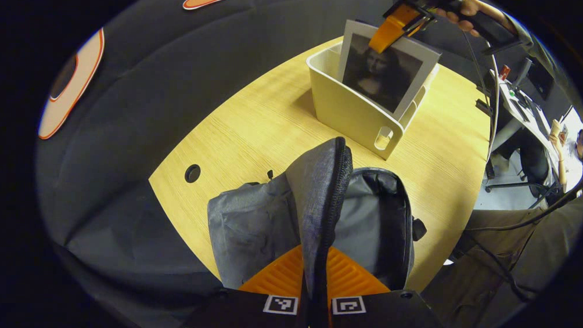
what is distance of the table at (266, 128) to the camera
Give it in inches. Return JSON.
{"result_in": 18.7}
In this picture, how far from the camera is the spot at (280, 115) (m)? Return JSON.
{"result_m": 0.487}
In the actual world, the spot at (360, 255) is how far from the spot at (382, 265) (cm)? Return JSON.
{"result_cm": 5.0}
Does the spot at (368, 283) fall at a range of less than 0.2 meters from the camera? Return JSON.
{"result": true}
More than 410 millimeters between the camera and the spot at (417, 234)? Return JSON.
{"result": false}
